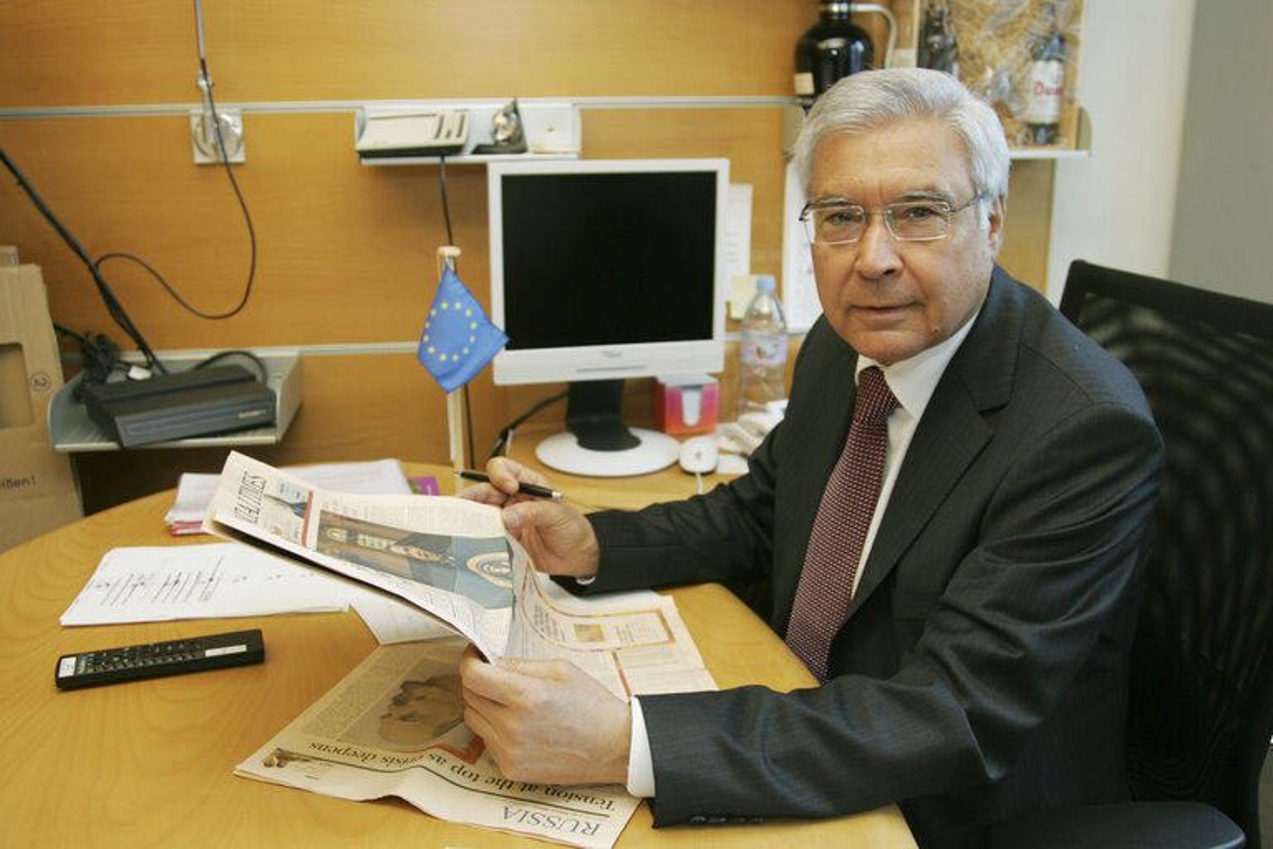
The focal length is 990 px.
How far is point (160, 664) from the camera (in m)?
1.08
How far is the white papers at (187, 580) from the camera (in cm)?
127.7
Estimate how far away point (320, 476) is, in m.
1.60
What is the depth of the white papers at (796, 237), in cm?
227.9
